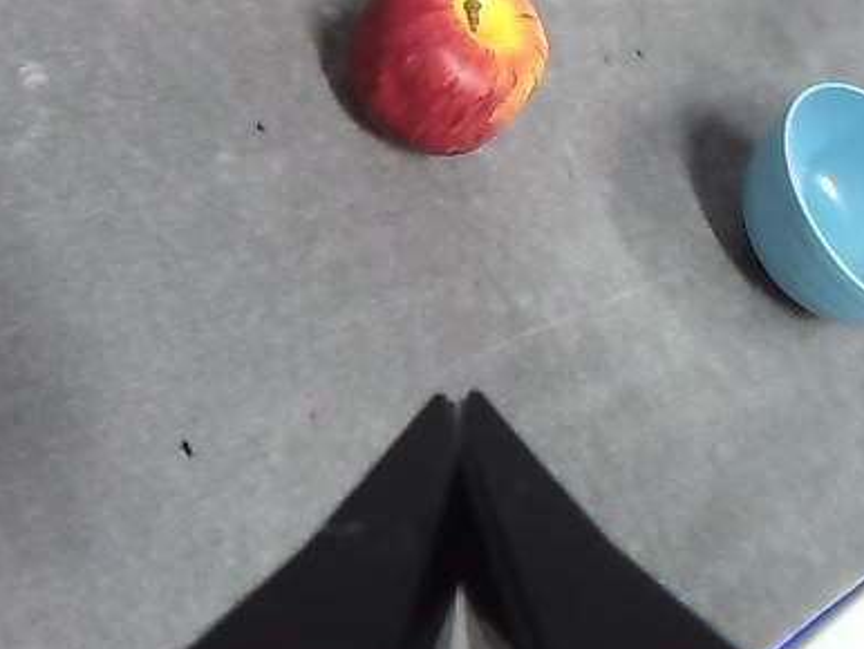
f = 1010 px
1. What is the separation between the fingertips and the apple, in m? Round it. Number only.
0.26
